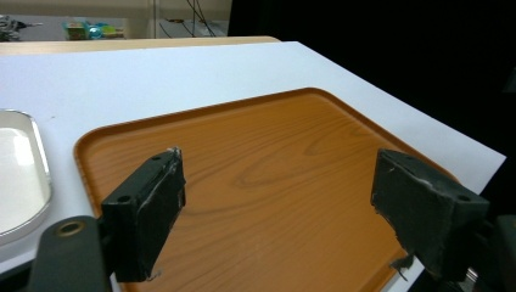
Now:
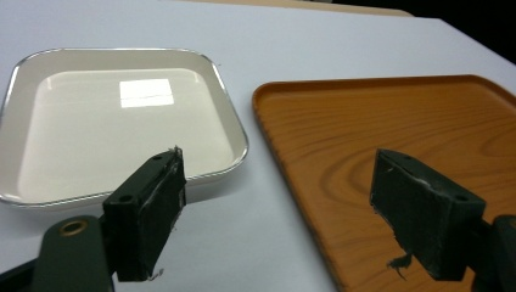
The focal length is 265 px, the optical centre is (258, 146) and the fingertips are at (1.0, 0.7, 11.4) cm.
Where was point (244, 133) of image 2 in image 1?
[50, 184]
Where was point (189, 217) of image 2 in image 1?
out of view
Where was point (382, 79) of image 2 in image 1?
[223, 104]
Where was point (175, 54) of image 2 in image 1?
out of view
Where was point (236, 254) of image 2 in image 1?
out of view
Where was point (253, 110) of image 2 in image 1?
[74, 158]
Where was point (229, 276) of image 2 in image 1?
out of view
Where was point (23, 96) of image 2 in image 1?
out of view
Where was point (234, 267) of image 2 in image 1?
out of view
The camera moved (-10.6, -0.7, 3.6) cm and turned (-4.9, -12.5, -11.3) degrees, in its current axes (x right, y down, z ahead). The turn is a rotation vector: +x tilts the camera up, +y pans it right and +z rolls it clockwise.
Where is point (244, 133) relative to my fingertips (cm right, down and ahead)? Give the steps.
Same point in image 1: (50, 184)
Lens distortion: small
Without the rotation = (50, 184) rotated by (4.9, 12.5, 11.3) degrees = (130, 127)
Shift in x = 130 - 244 = -114 px
Pixels from centre = 130 - 258 = -128 px
Depth = (focal length * move right - pixels from centre * move ahead) / shift = (265 * (-10.6) - (-128) * 3.6) / (-114) = (-2809 - (-460.8)) / (-114) = -2348.2 / (-114) = 20.6 cm
Right of the camera = (x - centre x) * depth / focal length = (244 - 258) * 20.6 / 265 = -1.1 cm
Down from the camera = (y - centre y) * depth / focal length = (133 - 146) * 20.6 / 265 = -1.0 cm
From the fingertips = (right, down, depth) - fingertips = (-1.1, -1.0, 20.6) - (1.0, 0.7, 11.4) = (-2.1, -1.7, 9.2) cm
Between the fingers? no
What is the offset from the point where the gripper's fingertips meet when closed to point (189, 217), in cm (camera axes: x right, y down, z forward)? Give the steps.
Same point in image 1: out of view, so can't triangulate
Depth: about 17.0 cm
Right of the camera = (x - centre x) * depth / focal length = (189 - 258) * 17.0 / 265 = -4.4 cm
Down from the camera = (y - centre y) * depth / focal length = (217 - 146) * 17.0 / 265 = 4.6 cm
From the fingertips = (right, down, depth) - fingertips = (-4.4, 4.6, 17.0) - (1.0, 0.7, 11.4) = (-5.4, 3.9, 5.6) cm
Between the fingers? no
